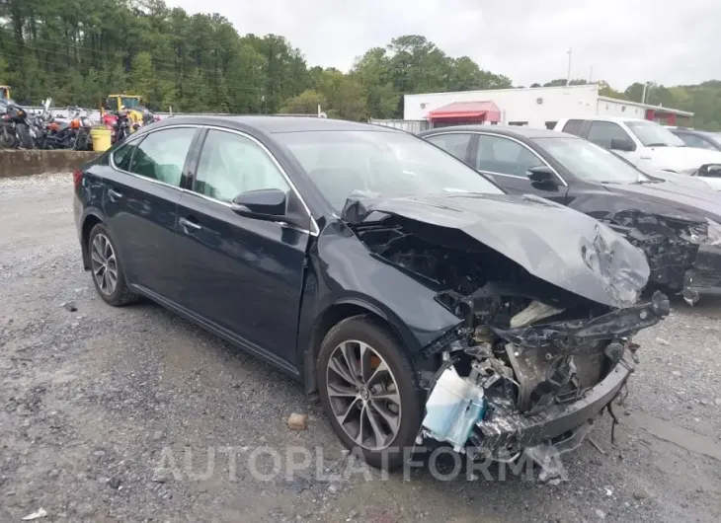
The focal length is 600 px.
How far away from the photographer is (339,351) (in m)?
3.04

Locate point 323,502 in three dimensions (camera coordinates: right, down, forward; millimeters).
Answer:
(-170, 1109, 2742)

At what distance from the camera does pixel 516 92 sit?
130ft

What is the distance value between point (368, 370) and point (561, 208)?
60.2 inches

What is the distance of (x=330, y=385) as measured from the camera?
3.14 meters

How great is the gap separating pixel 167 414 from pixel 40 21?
89.4 metres

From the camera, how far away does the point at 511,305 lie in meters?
2.77

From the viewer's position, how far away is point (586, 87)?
1422 inches

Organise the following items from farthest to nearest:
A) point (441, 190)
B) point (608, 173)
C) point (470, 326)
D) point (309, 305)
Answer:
point (608, 173) > point (441, 190) > point (309, 305) > point (470, 326)

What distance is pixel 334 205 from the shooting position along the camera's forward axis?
10.8 feet

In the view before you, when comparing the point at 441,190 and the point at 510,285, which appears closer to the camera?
the point at 510,285

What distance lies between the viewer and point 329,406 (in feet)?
10.4

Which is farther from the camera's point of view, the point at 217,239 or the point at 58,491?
the point at 217,239

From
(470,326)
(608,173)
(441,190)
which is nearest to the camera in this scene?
(470,326)

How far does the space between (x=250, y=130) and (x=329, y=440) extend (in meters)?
1.94

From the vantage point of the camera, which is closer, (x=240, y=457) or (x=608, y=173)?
(x=240, y=457)

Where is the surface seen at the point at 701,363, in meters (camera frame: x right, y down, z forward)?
(2.53, 0.76, 4.42)

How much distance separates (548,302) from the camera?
2.72 m

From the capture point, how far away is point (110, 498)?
2711 millimetres

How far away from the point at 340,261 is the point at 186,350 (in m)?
1.84

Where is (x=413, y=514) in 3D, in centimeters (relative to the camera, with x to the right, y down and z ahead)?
(24, 113, 267)

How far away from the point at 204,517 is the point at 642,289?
233 centimetres

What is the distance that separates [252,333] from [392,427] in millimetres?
1130
